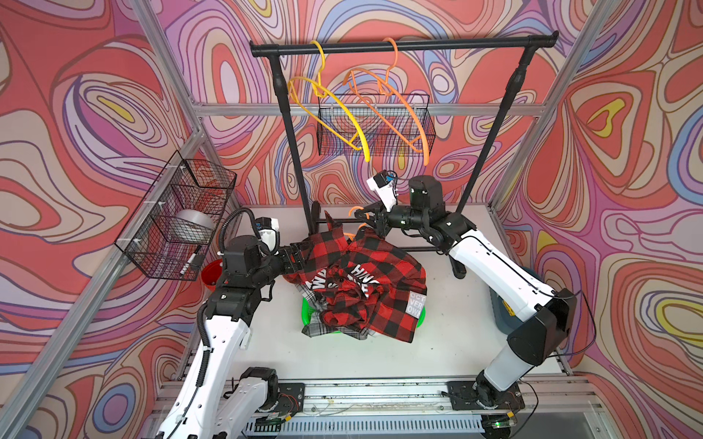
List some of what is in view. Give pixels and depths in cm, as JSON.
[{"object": "black clothes rack", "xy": [524, 43], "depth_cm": 59.9}, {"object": "grey tape roll", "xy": [197, 225], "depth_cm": 71.3}]
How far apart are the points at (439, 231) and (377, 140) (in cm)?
60.1
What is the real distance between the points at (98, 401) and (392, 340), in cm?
68.3
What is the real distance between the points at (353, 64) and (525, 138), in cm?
68.3
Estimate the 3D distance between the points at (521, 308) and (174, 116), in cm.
105.3
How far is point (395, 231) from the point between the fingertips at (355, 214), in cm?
11.8
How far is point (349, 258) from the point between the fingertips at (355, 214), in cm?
13.4
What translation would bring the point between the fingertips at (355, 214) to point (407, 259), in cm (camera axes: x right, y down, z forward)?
14.0, 12.1, 0.7
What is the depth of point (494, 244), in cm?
110.0
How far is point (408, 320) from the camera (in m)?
0.773
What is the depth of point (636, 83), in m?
0.632
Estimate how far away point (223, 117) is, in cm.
94.0
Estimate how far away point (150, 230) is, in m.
0.689
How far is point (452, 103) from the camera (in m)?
0.926
